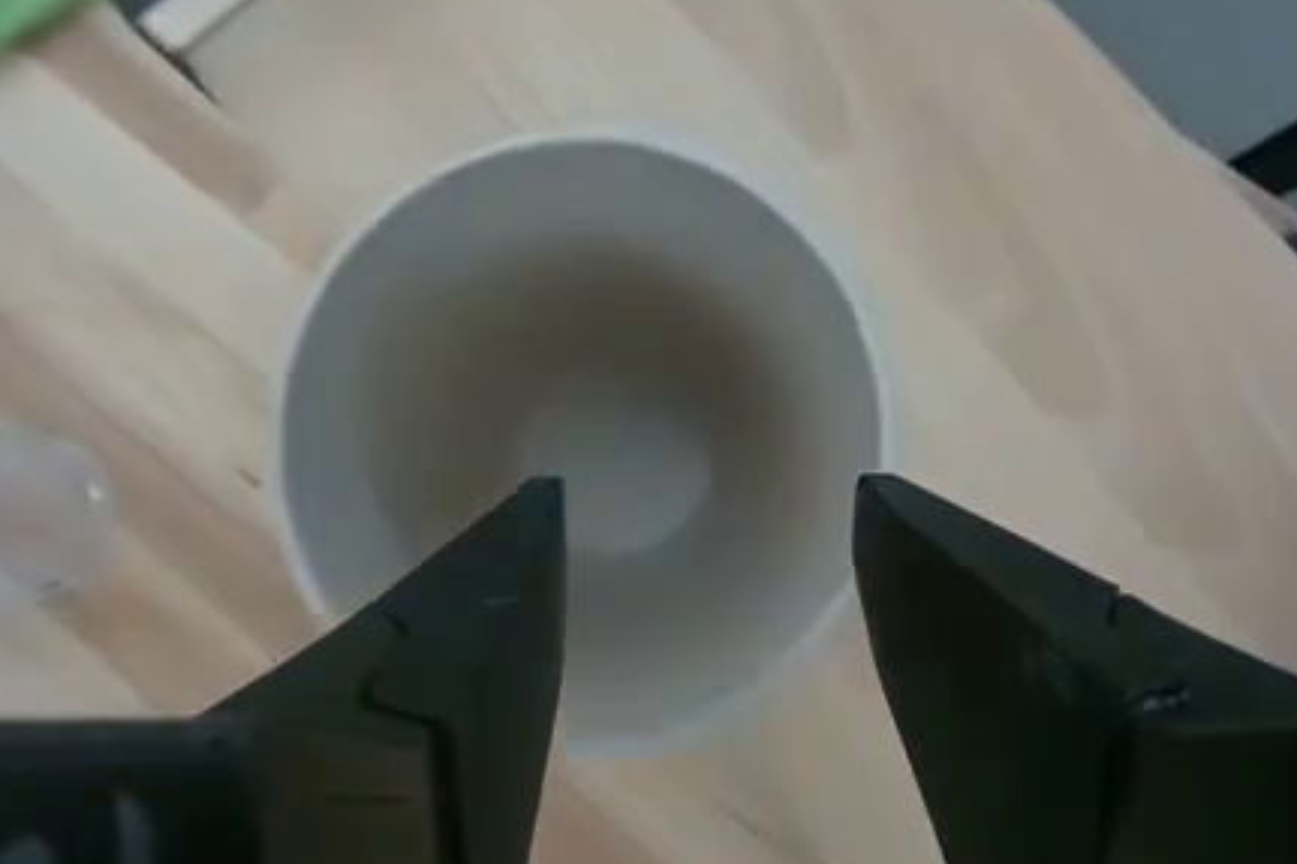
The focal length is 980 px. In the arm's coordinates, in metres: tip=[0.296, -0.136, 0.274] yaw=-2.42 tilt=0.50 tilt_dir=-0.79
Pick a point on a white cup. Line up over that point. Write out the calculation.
White cup: pixel (585, 320)
Where the gripper would land: (690, 502)
Gap right in the picture ≈ -0.018 m
Gap up in the picture ≈ 0.030 m
Picture right, in the arm's axes = (cos(yaw), sin(yaw)) = (cos(-2.42), sin(-2.42)) = (-0.751, -0.661)
Picture up, in the arm's axes = (-sin(yaw), cos(yaw)) = (0.661, -0.751)
Move = gap right × picture right + gap up × picture up = -0.018 × (-0.751, -0.661) + 0.030 × (0.661, -0.751) = (0.033, -0.011) m
New position = tip + move = (0.296, -0.136) + (0.033, -0.011) = (0.329, -0.147) m
Length of the move = √(0.033² + (-0.011)²) = 0.035 m
Lined up already (within 0.02 m)? 0.035 ≥ 0.02, so no
